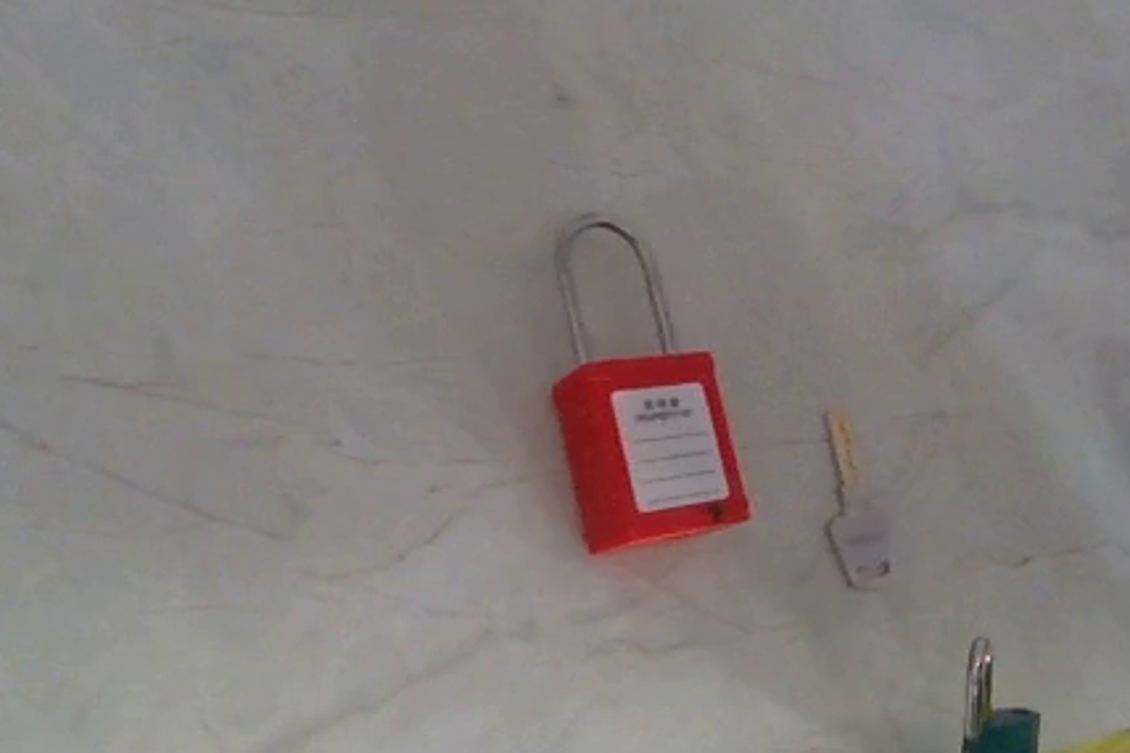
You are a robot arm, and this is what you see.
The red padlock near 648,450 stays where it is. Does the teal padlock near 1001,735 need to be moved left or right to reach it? left
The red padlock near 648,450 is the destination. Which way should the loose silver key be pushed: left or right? left
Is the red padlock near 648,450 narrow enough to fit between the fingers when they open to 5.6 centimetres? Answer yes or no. yes
